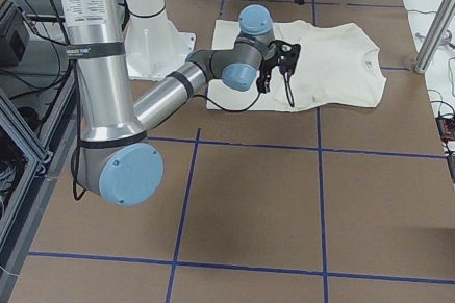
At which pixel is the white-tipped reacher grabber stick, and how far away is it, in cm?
(448, 38), 169.6 cm
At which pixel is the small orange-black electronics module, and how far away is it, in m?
(447, 127), 1.378 m
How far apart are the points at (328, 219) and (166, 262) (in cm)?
46.5
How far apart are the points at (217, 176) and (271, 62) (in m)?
0.38
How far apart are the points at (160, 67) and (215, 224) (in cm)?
66.7
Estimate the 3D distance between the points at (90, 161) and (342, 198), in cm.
73.2
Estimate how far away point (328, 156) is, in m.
1.22
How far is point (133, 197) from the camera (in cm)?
68.2
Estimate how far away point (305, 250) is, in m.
1.05
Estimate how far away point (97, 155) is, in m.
0.66
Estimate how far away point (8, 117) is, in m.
1.82
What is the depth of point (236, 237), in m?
1.06
